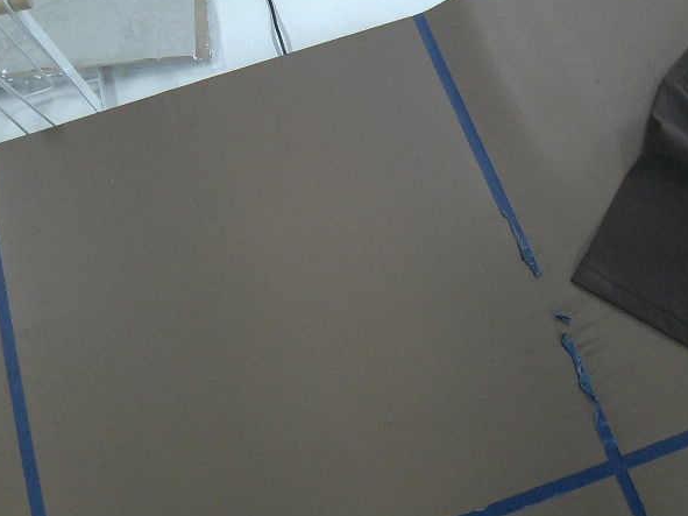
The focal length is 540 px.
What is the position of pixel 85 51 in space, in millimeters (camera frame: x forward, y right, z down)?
(590, -281, -225)

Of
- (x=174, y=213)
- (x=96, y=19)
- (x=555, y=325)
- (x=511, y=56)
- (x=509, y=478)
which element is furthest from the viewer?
(x=96, y=19)

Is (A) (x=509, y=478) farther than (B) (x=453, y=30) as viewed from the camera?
No

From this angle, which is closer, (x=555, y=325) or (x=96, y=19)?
(x=555, y=325)

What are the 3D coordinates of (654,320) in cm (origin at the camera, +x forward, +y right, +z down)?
(41.1, 23.5, 4.8)

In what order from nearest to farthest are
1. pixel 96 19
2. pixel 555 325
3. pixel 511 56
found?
pixel 555 325
pixel 511 56
pixel 96 19

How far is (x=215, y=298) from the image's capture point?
0.424 m

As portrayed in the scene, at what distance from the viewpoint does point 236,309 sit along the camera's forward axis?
1.381 feet

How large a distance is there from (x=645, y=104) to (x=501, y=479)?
1.083 ft

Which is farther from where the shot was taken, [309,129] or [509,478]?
[309,129]

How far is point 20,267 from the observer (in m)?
0.435

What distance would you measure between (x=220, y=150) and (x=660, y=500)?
0.424 metres

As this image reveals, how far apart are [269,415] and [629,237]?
0.312 metres

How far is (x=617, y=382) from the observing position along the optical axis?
0.399m

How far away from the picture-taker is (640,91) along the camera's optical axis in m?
0.464

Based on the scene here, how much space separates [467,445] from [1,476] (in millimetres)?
342

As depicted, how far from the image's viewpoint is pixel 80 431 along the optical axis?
399 mm

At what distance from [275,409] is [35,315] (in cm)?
20.5

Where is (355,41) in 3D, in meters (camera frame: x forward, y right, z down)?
(0.482, 0.010, -0.191)

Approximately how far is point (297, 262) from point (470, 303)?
0.139m

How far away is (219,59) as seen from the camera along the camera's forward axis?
0.597m

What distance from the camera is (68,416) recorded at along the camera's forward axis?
1.321 feet

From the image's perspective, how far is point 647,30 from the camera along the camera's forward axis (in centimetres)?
48.0
